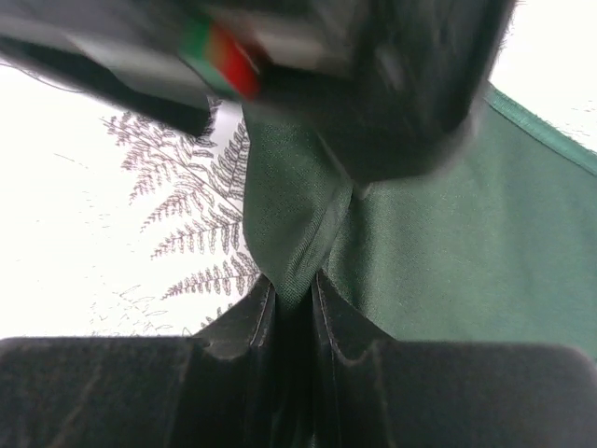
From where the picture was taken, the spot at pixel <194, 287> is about 15.8 cm away.
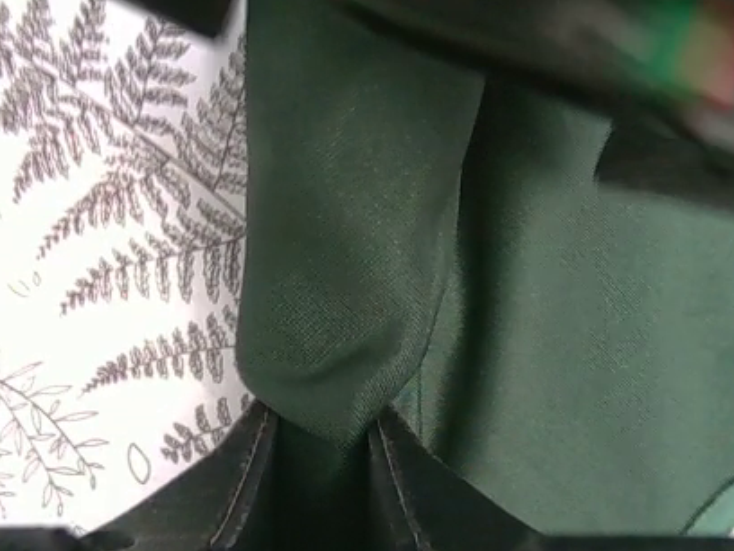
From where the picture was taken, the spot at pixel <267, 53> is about 12.9 cm away.
